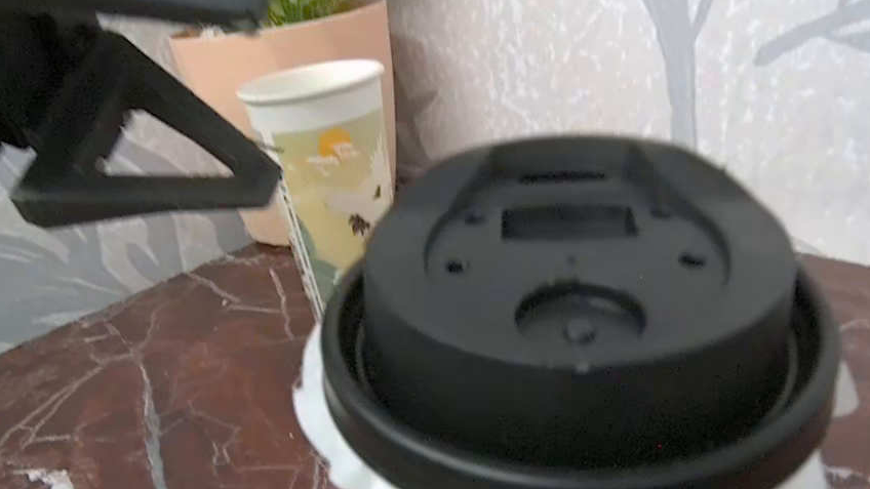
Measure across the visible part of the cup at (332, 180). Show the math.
Real size ≈ 6.9 cm
Endpoints: (280, 199), (389, 161)
Size in the image = √((389 - 280)² + (199 - 161)²) = 115 px
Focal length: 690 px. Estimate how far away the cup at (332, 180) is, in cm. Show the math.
Depth = focal length · real size / size in the image = 690 · 6.9 / 115 = 41.4 cm
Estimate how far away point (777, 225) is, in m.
0.113
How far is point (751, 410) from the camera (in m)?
0.101
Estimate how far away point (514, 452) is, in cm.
9.9
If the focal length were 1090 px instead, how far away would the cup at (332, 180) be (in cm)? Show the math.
Depth = focal length · real size / size in the image = 1090 · 6.9 / 115 = 65.4 cm
